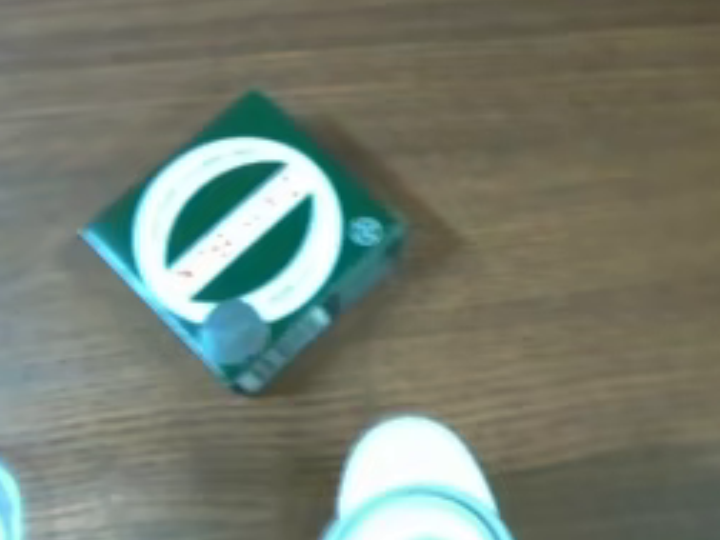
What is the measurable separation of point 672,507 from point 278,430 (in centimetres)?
11.8

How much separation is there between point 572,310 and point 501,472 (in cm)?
5.4

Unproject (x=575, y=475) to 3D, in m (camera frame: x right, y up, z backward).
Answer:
(0.064, -0.061, -0.266)

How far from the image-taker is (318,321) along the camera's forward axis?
0.28 meters

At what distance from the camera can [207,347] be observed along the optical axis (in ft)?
0.86

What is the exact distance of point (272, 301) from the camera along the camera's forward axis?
0.27 metres

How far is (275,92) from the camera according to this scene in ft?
1.02

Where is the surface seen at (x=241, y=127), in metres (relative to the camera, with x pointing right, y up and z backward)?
(-0.032, 0.041, -0.282)

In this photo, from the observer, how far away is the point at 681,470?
26.3cm

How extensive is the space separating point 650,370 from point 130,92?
0.612 feet

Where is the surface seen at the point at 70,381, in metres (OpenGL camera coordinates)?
(-0.081, -0.032, -0.291)

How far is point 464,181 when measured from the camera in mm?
296

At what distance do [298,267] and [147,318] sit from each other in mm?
55

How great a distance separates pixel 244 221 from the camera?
27.2cm

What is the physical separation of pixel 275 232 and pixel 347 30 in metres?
0.09

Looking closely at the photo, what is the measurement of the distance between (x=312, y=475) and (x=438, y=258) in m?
0.07

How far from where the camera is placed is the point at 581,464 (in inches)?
10.50

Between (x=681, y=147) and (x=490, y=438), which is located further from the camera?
(x=681, y=147)

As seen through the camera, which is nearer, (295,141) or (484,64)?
(295,141)

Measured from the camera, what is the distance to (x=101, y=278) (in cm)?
29.9

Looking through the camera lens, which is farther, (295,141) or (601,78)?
(601,78)
